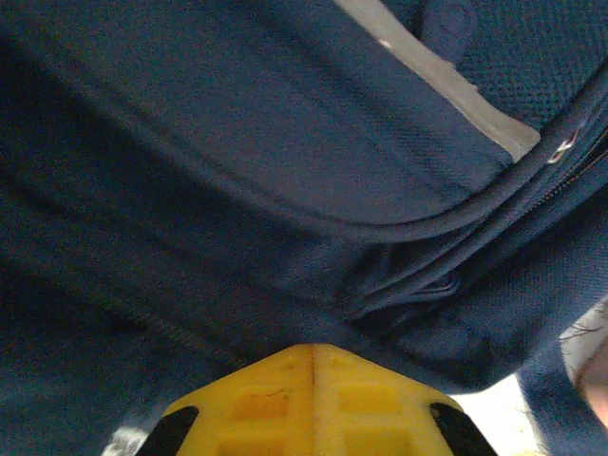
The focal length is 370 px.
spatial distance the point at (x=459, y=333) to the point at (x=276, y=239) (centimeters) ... 6.6
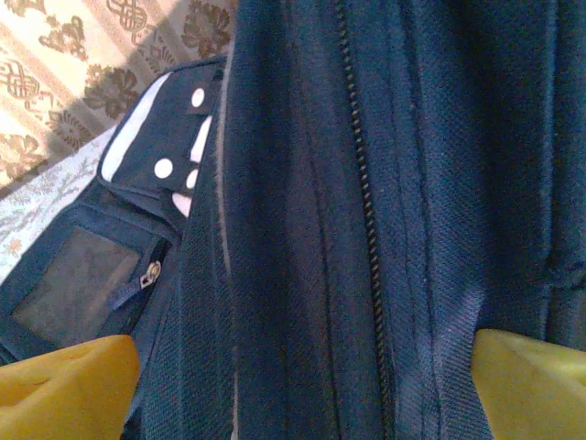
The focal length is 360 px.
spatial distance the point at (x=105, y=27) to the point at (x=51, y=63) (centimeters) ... 7.0
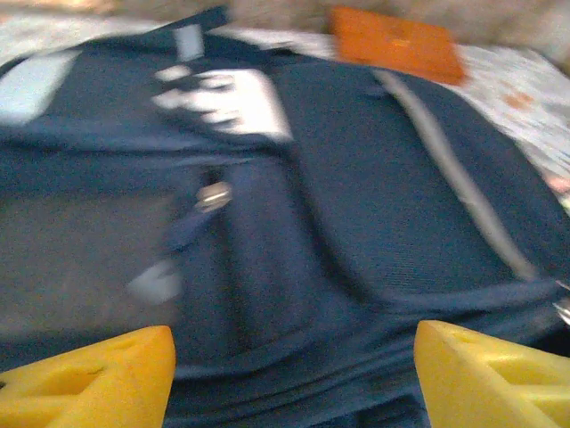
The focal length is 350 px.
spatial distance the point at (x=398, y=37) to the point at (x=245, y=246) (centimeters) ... 49.8
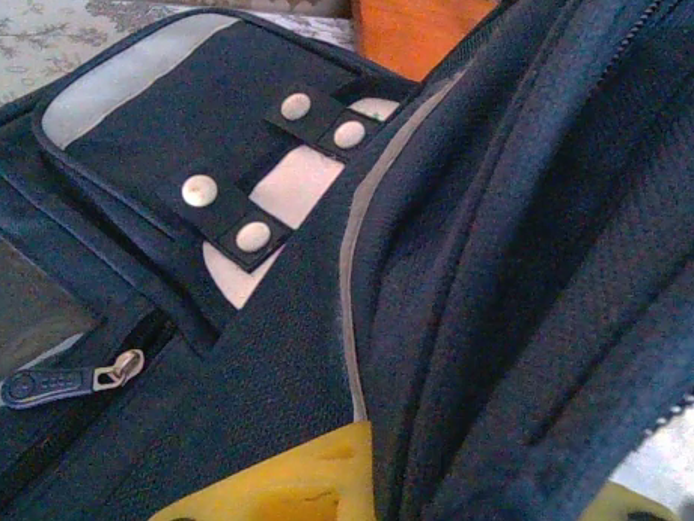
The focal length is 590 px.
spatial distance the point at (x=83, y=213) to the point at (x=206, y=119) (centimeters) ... 6.6
